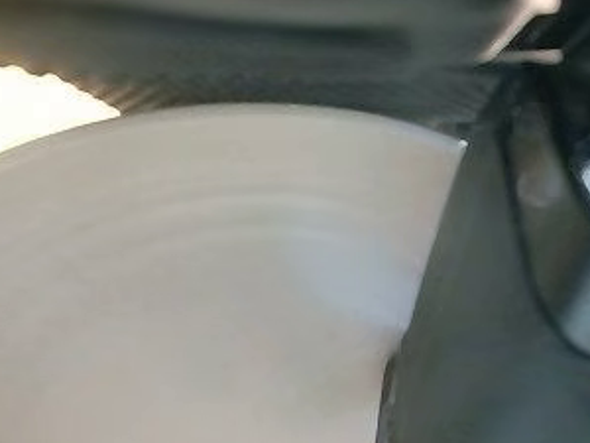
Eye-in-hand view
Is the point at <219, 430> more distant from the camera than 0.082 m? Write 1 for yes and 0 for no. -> 1
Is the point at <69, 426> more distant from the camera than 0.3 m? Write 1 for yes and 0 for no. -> 0
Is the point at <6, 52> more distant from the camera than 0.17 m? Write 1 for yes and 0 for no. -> 0
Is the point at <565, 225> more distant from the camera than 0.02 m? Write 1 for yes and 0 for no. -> 1
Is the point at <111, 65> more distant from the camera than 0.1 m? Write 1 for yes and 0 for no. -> 0
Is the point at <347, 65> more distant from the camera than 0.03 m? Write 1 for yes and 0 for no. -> 1
